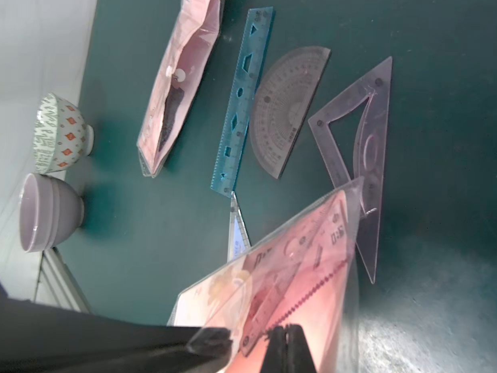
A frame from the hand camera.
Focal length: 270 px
The lateral and vertical move bringing the gripper in line with the smoky half-round protractor is 0.00 m to the right and 0.04 m up.
Relative to the jaws and in their own frame, the translucent blue ruler is 0.03 m to the left, 0.05 m up and 0.20 m forward.
In the gripper's forward direction, the gap from the tips to the smoky half-round protractor measures 0.16 m.
